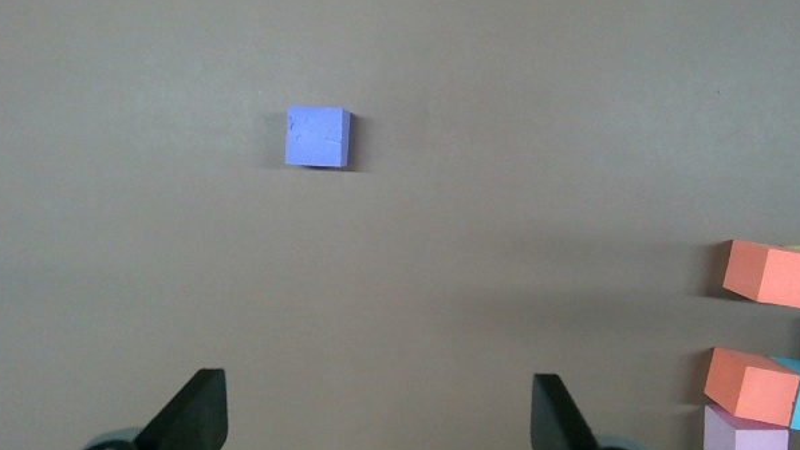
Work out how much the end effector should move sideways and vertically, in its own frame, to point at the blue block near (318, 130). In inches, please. It's 3.5in left and 4.1in up in the gripper's frame.
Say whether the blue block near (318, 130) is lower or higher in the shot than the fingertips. The blue block near (318, 130) is higher in the shot.
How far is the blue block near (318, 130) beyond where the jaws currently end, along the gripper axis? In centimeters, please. That'd be 38.9cm.
